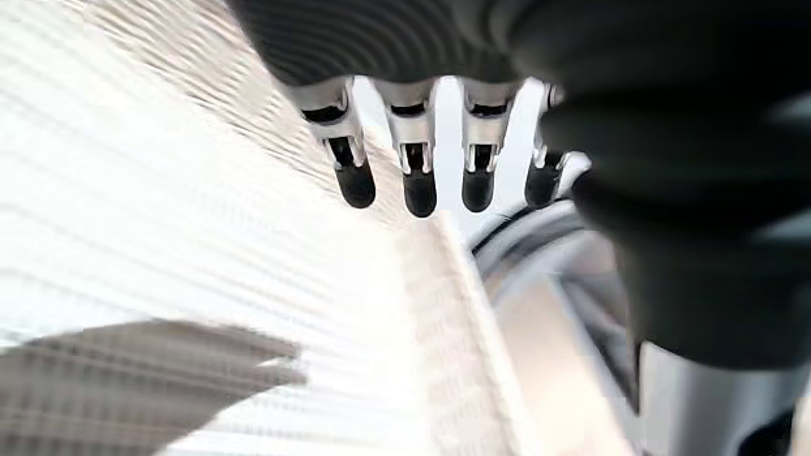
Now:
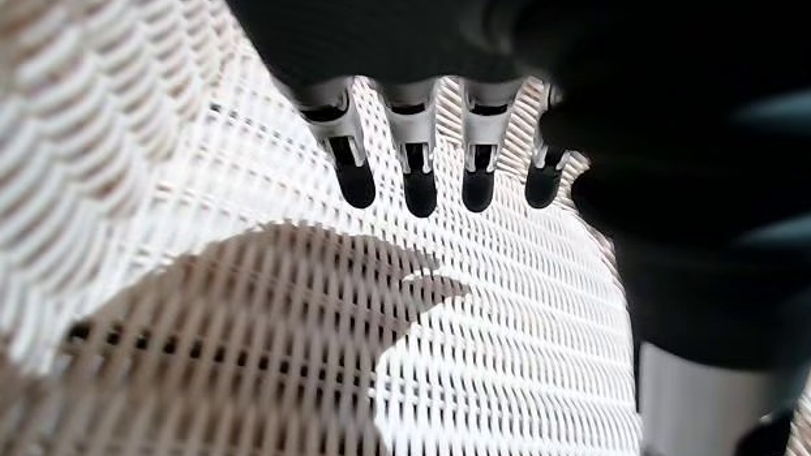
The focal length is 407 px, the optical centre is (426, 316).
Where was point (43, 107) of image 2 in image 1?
out of view
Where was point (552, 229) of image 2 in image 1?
[363, 235]
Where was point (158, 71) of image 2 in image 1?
out of view
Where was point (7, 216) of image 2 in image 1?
out of view
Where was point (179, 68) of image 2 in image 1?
out of view
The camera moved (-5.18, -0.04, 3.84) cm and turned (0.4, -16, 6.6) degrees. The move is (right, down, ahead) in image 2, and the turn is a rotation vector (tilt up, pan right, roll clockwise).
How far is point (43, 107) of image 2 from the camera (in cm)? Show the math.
In image 1: out of view, so can't triangulate
Depth ≈ 7.7 cm
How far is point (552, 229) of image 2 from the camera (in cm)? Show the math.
In image 1: (363, 235)
Lens distortion: small
Without the rotation = (363, 235) rotated by (-0.4, 16, -6.6) degrees = (468, 240)
Disparity in x = 468 − 552 = -84 px
Pixels from centre = 468 − 426 = 42 px
Depth = (focal length × move right − pixels from centre × move ahead) ÷ disparity = (407 × (-5.18) − 42 × 3.84) ÷ (-84) = (-2108.26 − 161.28) ÷ (-84) = -2269.54 ÷ (-84) = 27.0 cm
